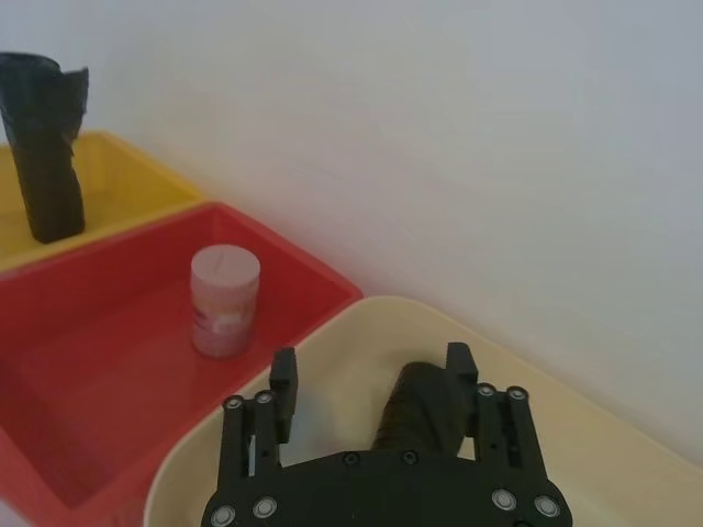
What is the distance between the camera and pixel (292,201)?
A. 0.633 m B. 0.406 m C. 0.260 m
B. 0.406 m

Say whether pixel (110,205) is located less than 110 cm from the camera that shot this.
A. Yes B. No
A. Yes

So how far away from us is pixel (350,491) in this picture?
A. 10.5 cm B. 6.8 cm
A. 10.5 cm

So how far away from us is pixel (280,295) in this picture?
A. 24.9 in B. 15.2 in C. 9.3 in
B. 15.2 in

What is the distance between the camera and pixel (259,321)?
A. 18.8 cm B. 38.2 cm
B. 38.2 cm

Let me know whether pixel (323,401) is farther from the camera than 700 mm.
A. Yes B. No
B. No

